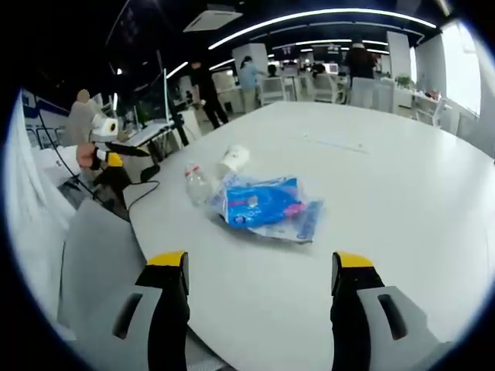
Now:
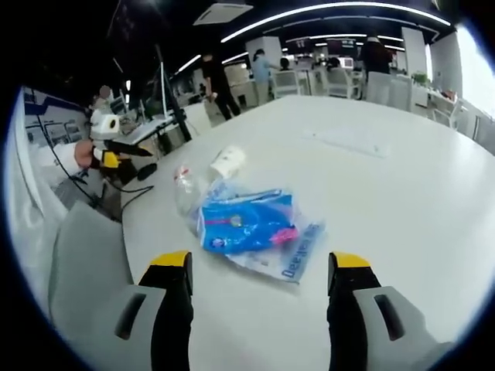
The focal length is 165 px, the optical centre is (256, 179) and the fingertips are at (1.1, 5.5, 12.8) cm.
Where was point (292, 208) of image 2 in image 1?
[298, 189]
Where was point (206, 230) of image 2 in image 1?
[229, 210]
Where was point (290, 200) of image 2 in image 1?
[295, 182]
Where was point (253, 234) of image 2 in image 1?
[268, 210]
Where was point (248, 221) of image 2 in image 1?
[263, 201]
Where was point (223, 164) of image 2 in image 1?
[232, 160]
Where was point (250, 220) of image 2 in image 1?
[265, 200]
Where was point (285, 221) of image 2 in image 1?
[293, 199]
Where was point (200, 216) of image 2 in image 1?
[224, 198]
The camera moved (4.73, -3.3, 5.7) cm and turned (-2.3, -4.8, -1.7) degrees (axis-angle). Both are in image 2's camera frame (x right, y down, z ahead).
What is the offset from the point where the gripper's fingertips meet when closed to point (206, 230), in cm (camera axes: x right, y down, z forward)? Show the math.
Same point in image 1: (229, 210)
Lens distortion: too large to triangulate
Estimated depth: about 22.1 cm
Right of the camera: about -7.3 cm
Down from the camera: about 7.3 cm
Offset = (right, down, depth) - fingertips = (-7.3, 7.3, 22.1) - (1.1, 5.5, 12.8) = (-8.4, 1.8, 9.3) cm
Is that point where the fingertips would close? no
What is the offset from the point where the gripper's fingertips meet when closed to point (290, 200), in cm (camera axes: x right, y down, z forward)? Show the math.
Same point in image 1: (295, 182)
Lens distortion: small
Without the rotation = (295, 182) rotated by (2.3, 4.8, 1.7) degrees = (310, 177)
Shift in y = 177 - 200 = -23 px
Pixels from centre = 177 - 179 = -2 px
Depth = (focal length * move down - pixels from centre * move ahead) / shift = (165 * (-3.3) - (-2) * 5.7) / (-23) = (-544.5 - (-11.4)) / (-23) = -533.1 / (-23) = 23.2 cm
Right of the camera = (x - centre x) * depth / focal length = (290 - 256) * 23.2 / 165 = 4.8 cm
Down from the camera = (y - centre y) * depth / focal length = (200 - 179) * 23.2 / 165 = 3.0 cm
Offset = (right, down, depth) - fingertips = (4.8, 3.0, 23.2) - (1.1, 5.5, 12.8) = (3.7, -2.5, 10.4) cm
Is that point where the fingertips would close? no
